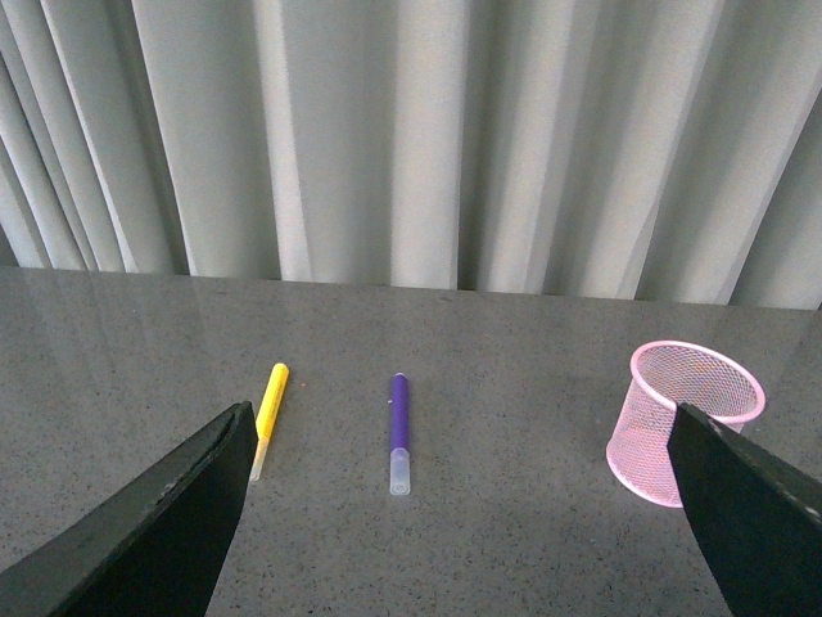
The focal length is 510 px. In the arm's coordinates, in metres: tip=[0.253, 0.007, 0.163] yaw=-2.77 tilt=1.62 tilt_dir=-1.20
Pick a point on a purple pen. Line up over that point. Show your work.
Purple pen: at (398, 431)
Going straight down, the gripper lands: below the image
Gap right in the image ≈ -0.013 m
Gap up in the image ≈ 0.263 m
Image right, in the arm's axes = (cos(yaw), sin(yaw)) = (cos(-2.77), sin(-2.77)) = (-0.932, -0.363)
Image up, in the arm's axes = (-sin(yaw), cos(yaw)) = (0.363, -0.932)
Move = gap right · image right + gap up · image up = -0.013 · (-0.932, -0.363) + 0.263 · (0.363, -0.932) = (0.108, -0.240) m
Target = tip + move = (0.253, 0.007) + (0.108, -0.240) = (0.361, -0.233) m
Distance to move = √(0.108² + (-0.240)²) = 0.263 m
Lined up to begin with (within 0.02 m)? 0.263 ≥ 0.02, so no
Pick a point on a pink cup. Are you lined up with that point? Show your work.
Pink cup: at (645, 440)
Going straight down, the gripper lands: below the image
Gap right in the image ≈ 0.169 m
Gap up in the image ≈ 0.213 m
Image right, in the arm's axes = (cos(yaw), sin(yaw)) = (cos(-2.77), sin(-2.77)) = (-0.932, -0.363)
Image up, in the arm's axes = (-sin(yaw), cos(yaw)) = (0.363, -0.932)
Move = gap right · image right + gap up · image up = 0.169 · (-0.932, -0.363) + 0.213 · (0.363, -0.932) = (-0.080, -0.260) m
Target = tip + move = (0.253, 0.007) + (-0.080, -0.260) = (0.173, -0.253) m
Distance to move = √((-0.080)² + (-0.260)²) = 0.272 m
Lined up (within 0.02 m)? 0.272 ≥ 0.02, so no
